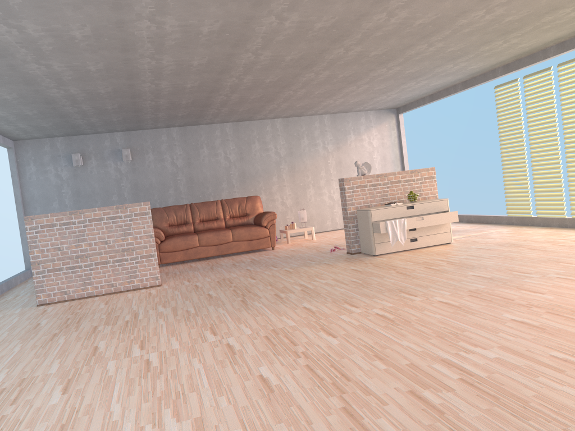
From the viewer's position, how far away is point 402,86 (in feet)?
27.2

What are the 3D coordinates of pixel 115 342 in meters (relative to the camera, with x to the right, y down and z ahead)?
(-1.31, 0.97, 3.79)

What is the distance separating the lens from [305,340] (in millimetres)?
3250

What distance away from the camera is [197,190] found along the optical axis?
9868 mm

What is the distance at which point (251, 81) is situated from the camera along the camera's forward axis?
6.56 metres

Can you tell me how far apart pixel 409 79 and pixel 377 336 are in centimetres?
562

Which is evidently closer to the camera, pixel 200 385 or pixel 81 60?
pixel 200 385

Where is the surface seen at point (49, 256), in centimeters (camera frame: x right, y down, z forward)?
(-279, 48, 582)

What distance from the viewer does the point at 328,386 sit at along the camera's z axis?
8.09ft

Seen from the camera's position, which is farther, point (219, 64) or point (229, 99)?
point (229, 99)

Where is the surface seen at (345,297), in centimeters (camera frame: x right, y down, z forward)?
(50, 71, 435)

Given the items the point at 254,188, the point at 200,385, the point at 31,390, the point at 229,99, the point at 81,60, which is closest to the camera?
the point at 200,385

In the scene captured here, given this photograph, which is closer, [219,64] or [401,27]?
[401,27]

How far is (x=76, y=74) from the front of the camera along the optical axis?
5.24 metres

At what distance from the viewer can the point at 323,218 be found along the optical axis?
416 inches

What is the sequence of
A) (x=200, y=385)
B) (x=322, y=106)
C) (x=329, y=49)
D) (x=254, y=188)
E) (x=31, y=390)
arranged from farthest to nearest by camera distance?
(x=254, y=188) > (x=322, y=106) > (x=329, y=49) > (x=31, y=390) > (x=200, y=385)

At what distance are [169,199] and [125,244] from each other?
376cm

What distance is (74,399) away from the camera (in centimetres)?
272

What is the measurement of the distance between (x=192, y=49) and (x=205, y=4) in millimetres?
1107

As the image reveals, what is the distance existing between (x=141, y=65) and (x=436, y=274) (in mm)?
3694

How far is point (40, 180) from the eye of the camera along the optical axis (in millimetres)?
9117

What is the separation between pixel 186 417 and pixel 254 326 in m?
1.47

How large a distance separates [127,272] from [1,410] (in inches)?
134
